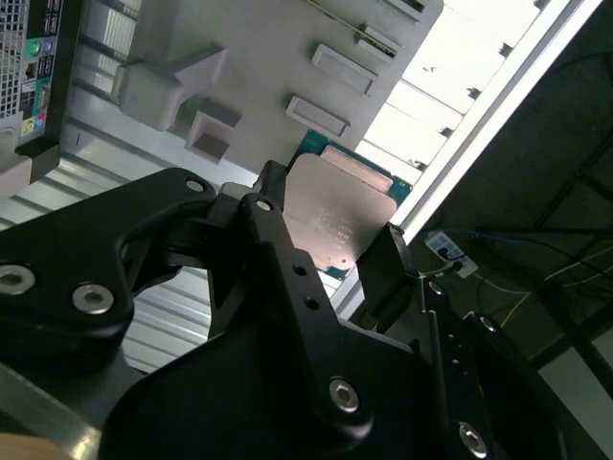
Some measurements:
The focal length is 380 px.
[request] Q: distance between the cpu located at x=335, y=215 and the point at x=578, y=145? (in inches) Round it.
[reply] 53
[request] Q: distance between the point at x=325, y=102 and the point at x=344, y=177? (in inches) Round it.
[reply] 9
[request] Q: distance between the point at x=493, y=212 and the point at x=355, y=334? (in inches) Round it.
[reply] 53
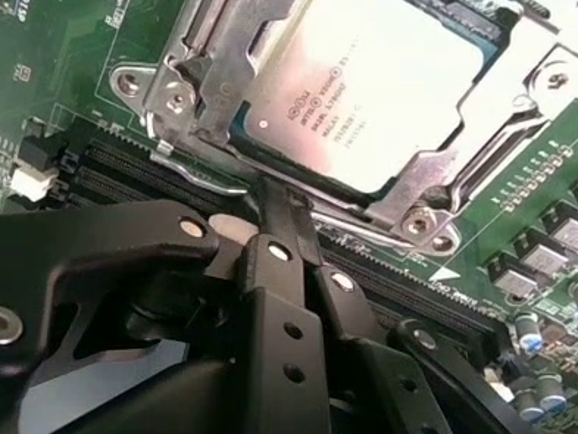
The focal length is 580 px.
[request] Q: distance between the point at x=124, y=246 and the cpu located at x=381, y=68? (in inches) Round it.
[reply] 3
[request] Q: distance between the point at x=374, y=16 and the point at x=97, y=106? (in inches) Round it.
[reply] 3
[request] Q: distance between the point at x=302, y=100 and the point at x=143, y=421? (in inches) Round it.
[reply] 3
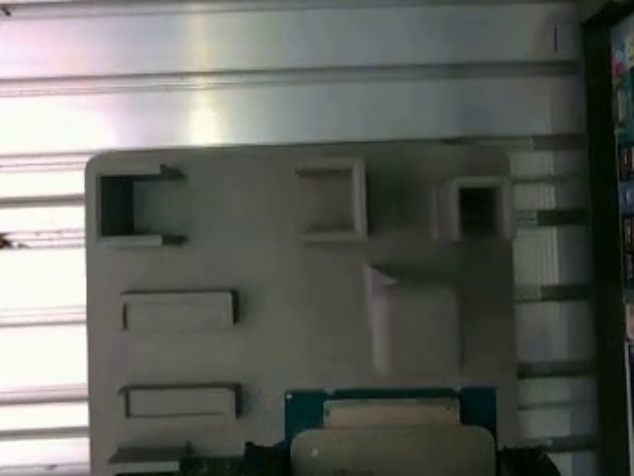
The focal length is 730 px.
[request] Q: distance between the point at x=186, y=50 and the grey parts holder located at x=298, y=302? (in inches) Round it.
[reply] 6
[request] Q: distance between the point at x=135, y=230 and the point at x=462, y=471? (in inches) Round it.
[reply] 10
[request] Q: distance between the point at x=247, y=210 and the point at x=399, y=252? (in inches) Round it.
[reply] 3
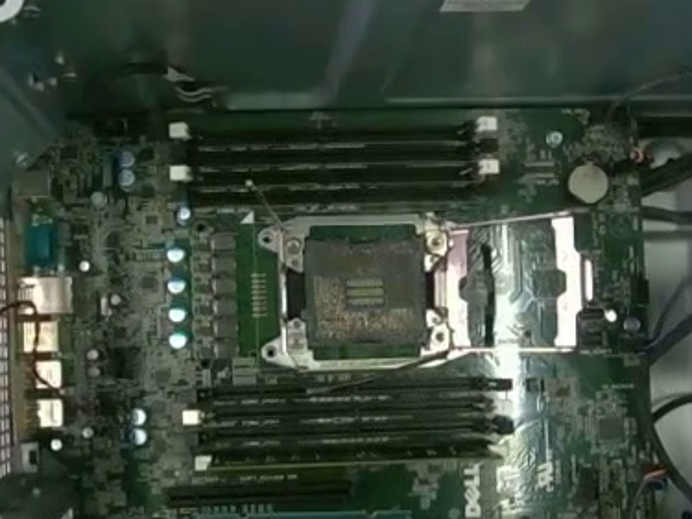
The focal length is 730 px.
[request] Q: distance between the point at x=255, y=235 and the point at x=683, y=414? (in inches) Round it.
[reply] 10
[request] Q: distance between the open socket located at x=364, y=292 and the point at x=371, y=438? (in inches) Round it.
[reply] 3
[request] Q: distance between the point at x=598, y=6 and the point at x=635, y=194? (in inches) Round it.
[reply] 6
